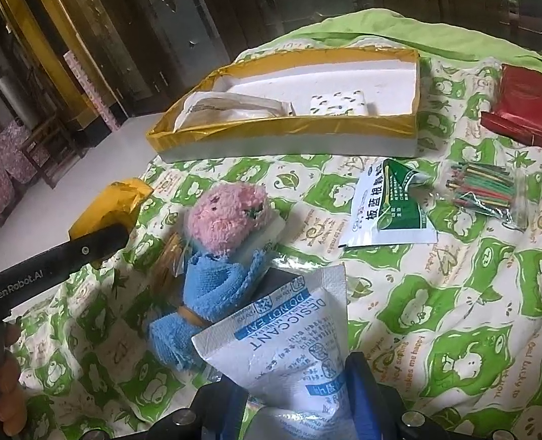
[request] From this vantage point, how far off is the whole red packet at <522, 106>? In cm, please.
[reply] The depth is 22 centimeters.
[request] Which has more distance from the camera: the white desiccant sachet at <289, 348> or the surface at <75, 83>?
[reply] The surface at <75, 83> sits farther back.
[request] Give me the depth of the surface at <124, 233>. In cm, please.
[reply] Estimated at 21 centimeters.
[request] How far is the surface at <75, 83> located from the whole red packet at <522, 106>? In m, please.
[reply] Roughly 2.88 meters.
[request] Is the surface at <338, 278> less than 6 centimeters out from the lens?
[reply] No.
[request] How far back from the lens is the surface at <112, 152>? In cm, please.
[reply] The surface at <112, 152> sits about 207 centimeters away.
